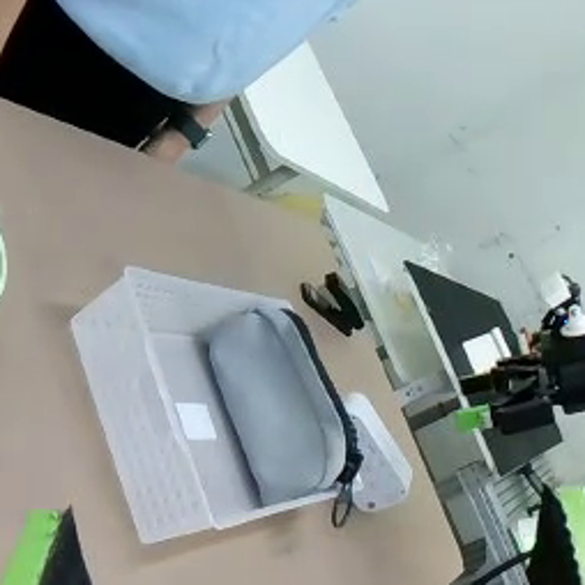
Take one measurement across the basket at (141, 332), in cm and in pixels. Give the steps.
Physical size ≈ 22.8 cm
Edges: (171, 277), (229, 526)
Apparent size = √((229 − 171)² + (526 − 277)²) = 256 px
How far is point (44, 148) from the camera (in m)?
0.76
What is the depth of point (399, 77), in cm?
295.6
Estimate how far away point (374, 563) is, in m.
0.92
